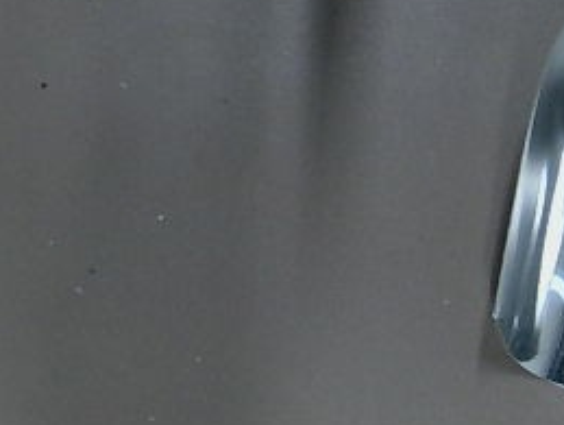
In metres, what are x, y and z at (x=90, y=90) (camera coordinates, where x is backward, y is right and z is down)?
(-0.386, -0.073, -0.046)

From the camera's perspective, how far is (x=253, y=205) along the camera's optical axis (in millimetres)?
379

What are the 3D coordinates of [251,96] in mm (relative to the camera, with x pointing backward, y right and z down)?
(-384, -12, -43)

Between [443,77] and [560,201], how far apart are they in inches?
2.58

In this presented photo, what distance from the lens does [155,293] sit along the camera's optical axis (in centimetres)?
37.5

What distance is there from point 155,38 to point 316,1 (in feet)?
0.20

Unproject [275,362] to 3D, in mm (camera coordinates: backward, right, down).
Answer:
(-370, -2, 55)

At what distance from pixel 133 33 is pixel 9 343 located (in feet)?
0.41

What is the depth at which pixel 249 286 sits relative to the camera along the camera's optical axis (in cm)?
37.5

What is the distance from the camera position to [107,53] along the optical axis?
0.39 meters

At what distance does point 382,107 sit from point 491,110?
39 millimetres

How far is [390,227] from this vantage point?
37.6 cm

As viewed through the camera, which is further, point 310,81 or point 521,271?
point 310,81

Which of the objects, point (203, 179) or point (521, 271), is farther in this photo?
point (203, 179)

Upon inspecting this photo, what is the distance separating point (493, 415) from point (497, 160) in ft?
0.30

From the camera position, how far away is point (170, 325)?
1.225 ft

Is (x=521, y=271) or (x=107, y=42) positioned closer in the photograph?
(x=521, y=271)

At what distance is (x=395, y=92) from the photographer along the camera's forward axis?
38.3 centimetres

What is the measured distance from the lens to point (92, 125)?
1.261ft

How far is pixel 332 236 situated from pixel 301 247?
0.039ft

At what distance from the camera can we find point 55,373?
37.2cm
